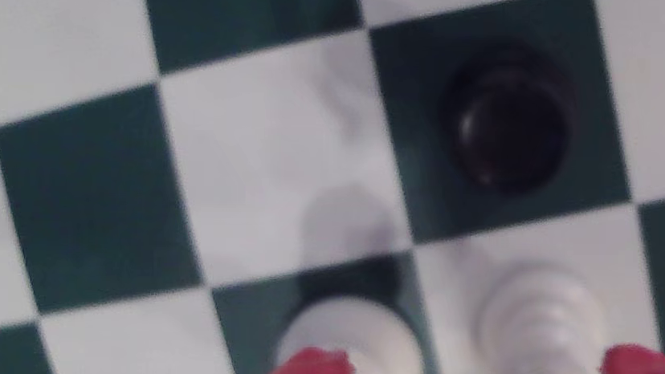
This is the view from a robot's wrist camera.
Give me the depth of the spot at <568, 23>. In millimetres, please. Just the number.
153

Quick one: depth of the spot at <561, 225>? In millimetres, please. Just the number.
159

Is the spot at <300, 204> less than 100 mm away from where the picture was taken? Write 1 for yes and 0 for no.
0

What's the 3D distance the spot at <300, 204> to the spot at <492, 273>? In millimetres, please. Just the number.
34

Do you think the spot at <575, 369> or the spot at <230, 150> is closer to the camera?
spot at <575, 369>

If I drew a straight line from the spot at <568, 23> to the spot at <561, 225>, how long would it be? In millimetres, please. Just the number.
33

Say the depth of the spot at <623, 197>. In millimetres, please. Just the number.
156

In this picture, how far from the camera is the spot at <492, 273>? In millimetres, please. Just the number.
162

